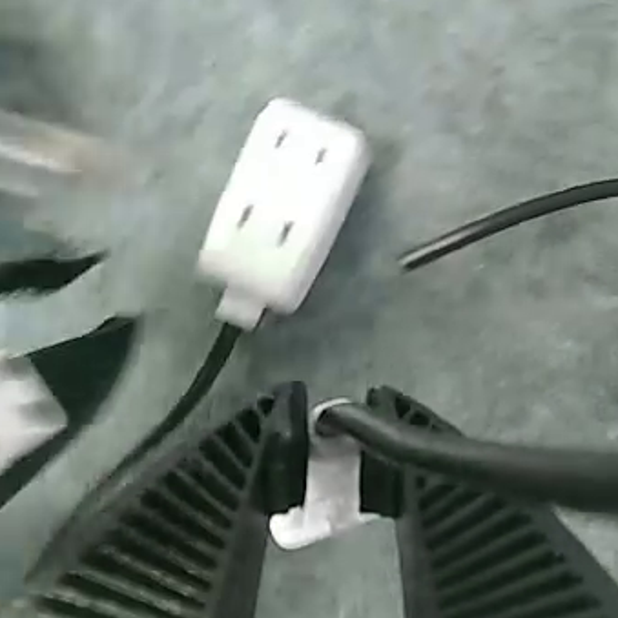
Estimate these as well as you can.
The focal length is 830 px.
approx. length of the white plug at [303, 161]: 66 mm.
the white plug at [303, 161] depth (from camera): 242 mm.
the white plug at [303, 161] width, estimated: 35 mm.
